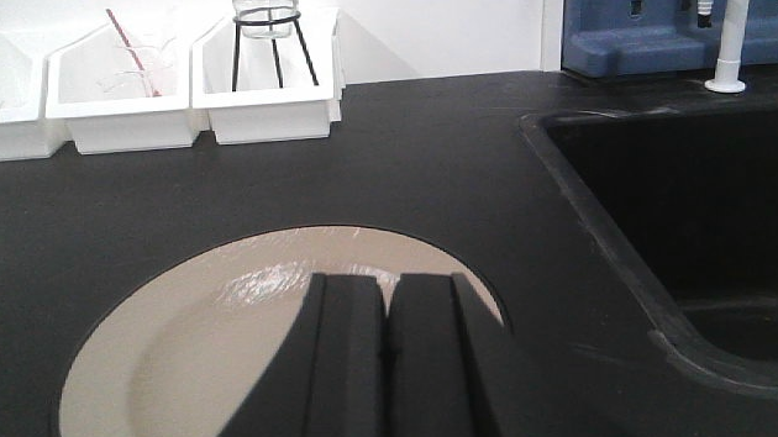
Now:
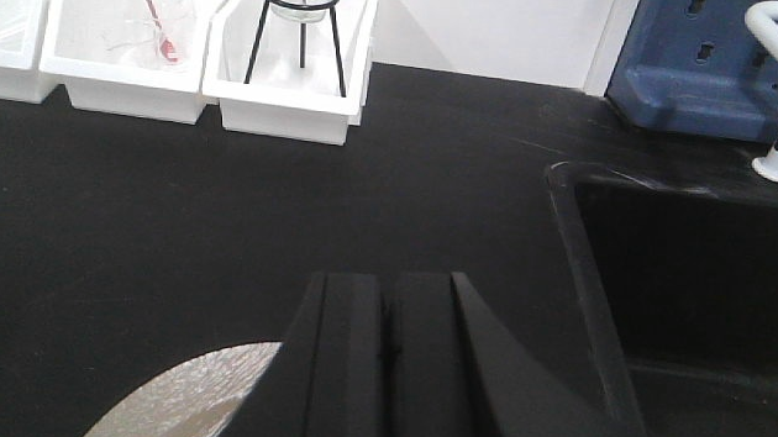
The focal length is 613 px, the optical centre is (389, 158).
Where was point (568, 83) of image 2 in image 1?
[526, 66]
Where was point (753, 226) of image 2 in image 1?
[720, 134]
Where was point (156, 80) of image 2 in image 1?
[150, 106]
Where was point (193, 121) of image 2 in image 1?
[189, 144]
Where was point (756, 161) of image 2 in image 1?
[707, 83]
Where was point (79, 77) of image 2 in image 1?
[82, 116]
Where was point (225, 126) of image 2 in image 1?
[219, 142]
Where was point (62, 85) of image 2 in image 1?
[70, 141]
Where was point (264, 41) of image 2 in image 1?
[243, 67]
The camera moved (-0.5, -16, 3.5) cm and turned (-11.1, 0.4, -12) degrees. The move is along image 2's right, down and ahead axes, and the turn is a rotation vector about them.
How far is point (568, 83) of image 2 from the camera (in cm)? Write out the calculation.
Match in image 1: (526, 66)
Lens distortion: small
With the camera's turn undone = (526, 66) rotated by (11.1, -0.4, 12) degrees = (557, -27)
Parallax in y = -27 - 83 = -110 px
Pixels from centre = -27 - 158 = -185 px
Depth = (focal length · move down - pixels from centre · move ahead) / parallax = (613 · (-16) - (-185) · 3.5) / (-110) = (-9808 - (-647.5)) / (-110) = -9160.5 / (-110) = 83.3 cm
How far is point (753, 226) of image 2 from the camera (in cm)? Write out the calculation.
Match in image 1: (720, 134)
Lens distortion: small
With the camera's turn undone = (720, 134) rotated by (11.1, -0.4, 12) degrees = (730, 85)
Parallax in y = 85 - 226 = -141 px
Pixels from centre = 85 - 158 = -73 px
Depth = (focal length · move down - pixels from centre · move ahead) / parallax = (613 · (-16) - (-73) · 3.5) / (-141) = (-9808 - (-255.5)) / (-141) = -9552.5 / (-141) = 67.7 cm
